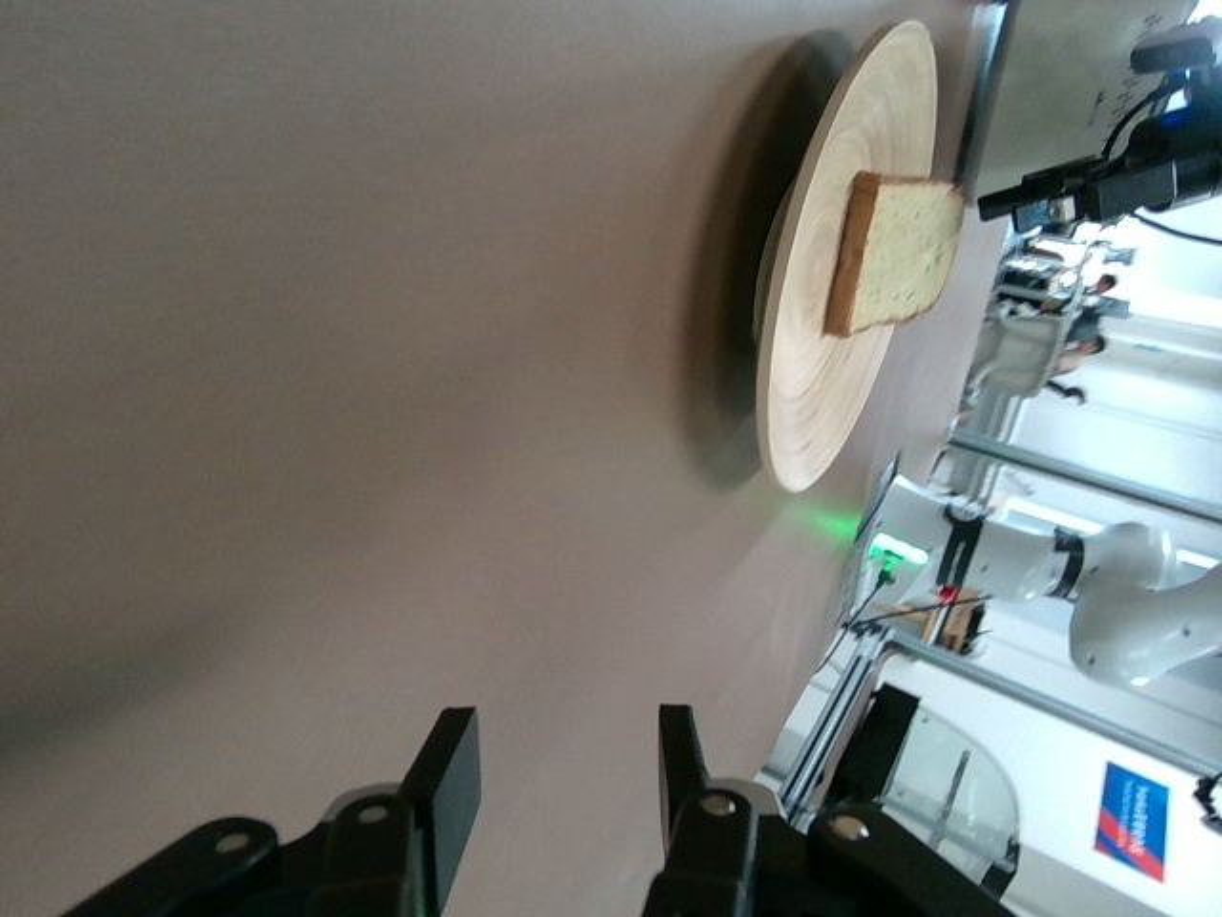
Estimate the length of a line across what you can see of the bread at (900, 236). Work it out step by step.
Actual span ≈ 9.9 cm
Edges: (882, 323), (912, 179)
Apparent span = sqrt((912 - 882)^2 + (323 - 179)^2) = 147 px
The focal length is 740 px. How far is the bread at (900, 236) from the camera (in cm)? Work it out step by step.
Distance = focal length * actual span / apparent span = 740 * 9.9 / 147 = 49.8 cm
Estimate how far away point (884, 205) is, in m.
0.460
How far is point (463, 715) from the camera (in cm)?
15.5
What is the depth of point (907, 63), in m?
0.429
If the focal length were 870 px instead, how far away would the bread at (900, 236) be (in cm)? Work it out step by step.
Distance = focal length * actual span / apparent span = 870 * 9.9 / 147 = 58.6 cm
